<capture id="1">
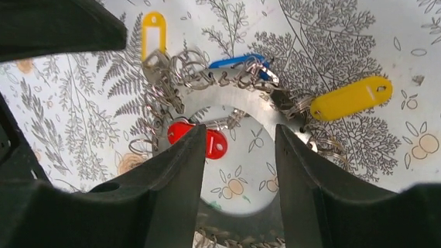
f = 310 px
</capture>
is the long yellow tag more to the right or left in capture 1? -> Left.
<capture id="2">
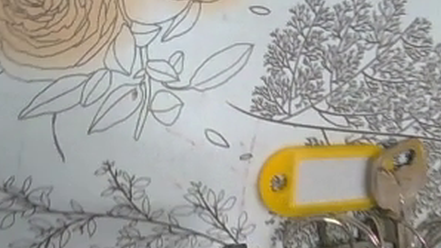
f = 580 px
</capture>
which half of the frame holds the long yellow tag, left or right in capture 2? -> Right.
